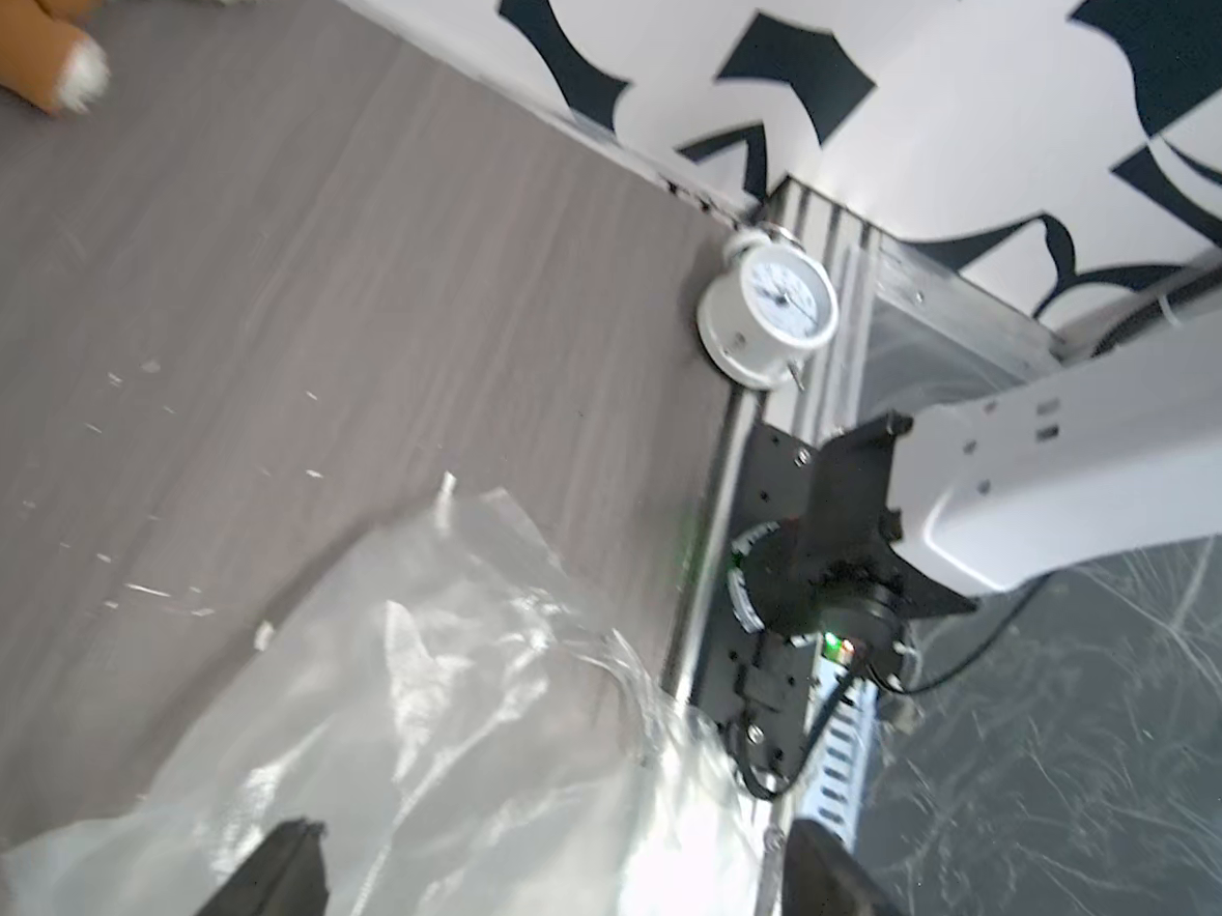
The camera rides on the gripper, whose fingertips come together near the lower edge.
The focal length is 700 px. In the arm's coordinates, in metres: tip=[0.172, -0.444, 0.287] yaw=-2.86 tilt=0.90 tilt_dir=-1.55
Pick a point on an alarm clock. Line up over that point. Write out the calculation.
Alarm clock: at (768, 312)
Where the gripper would land: (366, 802)
Offset right in the image ≈ 0.232 m
Offset up in the image ≈ 0.276 m
Image right, in the arm's axes = (cos(yaw), sin(yaw)) = (cos(-2.86), sin(-2.86)) = (-0.961, -0.278)
Image up, in the arm's axes = (-sin(yaw), cos(yaw)) = (0.278, -0.961)
Move = offset right × image right + offset up × image up = 0.232 × (-0.961, -0.278) + 0.276 × (0.278, -0.961) = (-0.146, -0.330) m
New position = tip + move = (0.172, -0.444) + (-0.146, -0.330) = (0.026, -0.774) m
Length of the move = √((-0.146)² + (-0.330)²) = 0.361 m
Already lined up (within 0.02 m)? 0.361 ≥ 0.02, so no
